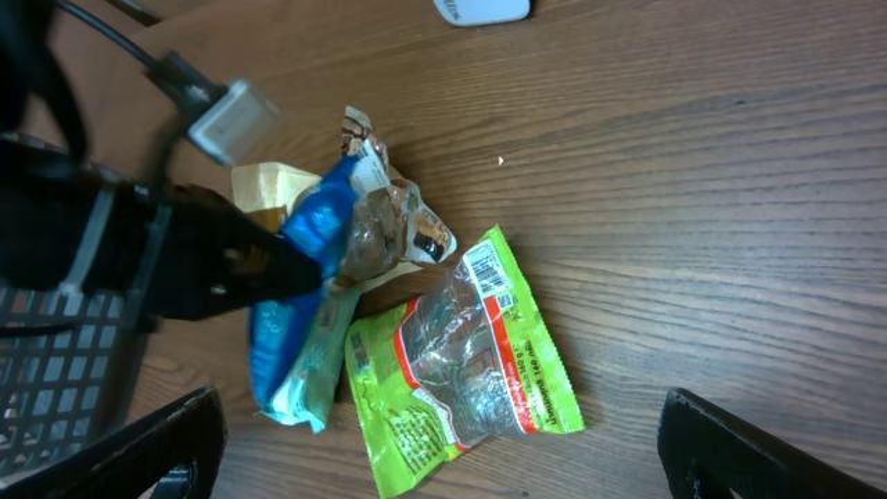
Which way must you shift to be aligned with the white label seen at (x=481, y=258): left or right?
right
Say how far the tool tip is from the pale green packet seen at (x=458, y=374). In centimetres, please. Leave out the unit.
22.0
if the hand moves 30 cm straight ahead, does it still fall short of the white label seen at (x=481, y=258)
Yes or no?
no
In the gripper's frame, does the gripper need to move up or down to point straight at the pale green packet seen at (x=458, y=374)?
down
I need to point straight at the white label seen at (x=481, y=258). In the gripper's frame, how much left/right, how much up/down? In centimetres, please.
right by 2.9, down by 7.2
